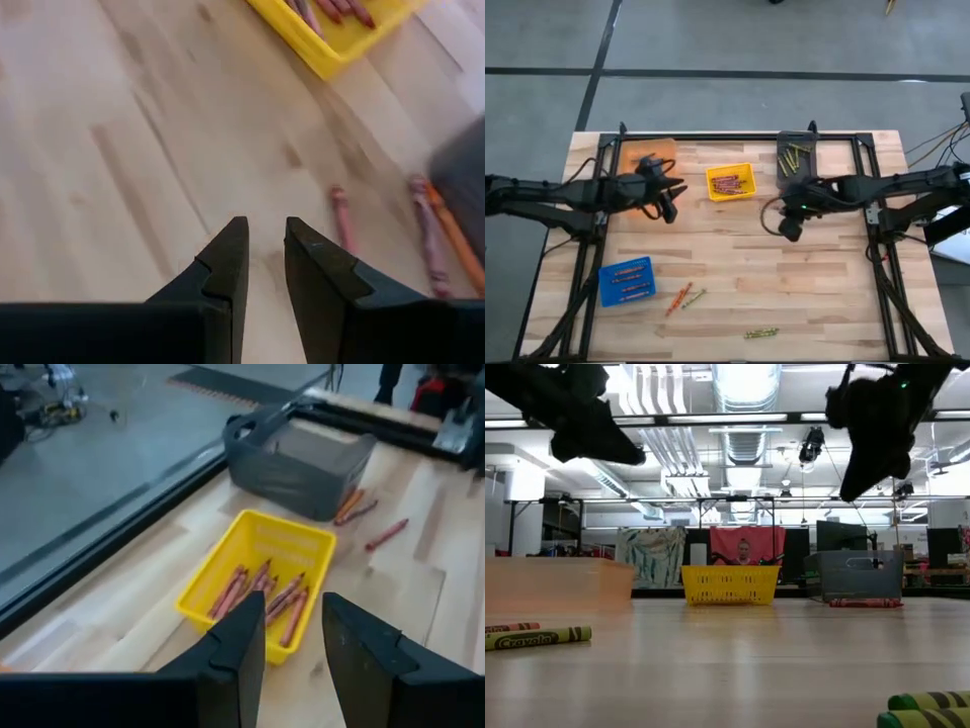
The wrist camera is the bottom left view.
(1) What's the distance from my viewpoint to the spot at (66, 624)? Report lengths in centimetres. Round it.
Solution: 34 centimetres
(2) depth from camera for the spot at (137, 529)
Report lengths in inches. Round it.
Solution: 17 inches
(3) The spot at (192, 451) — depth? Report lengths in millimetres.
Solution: 2226 millimetres
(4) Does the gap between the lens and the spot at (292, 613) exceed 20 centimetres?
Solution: yes
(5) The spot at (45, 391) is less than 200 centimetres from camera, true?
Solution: no
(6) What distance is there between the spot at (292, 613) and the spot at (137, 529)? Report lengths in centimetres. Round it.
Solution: 23 centimetres
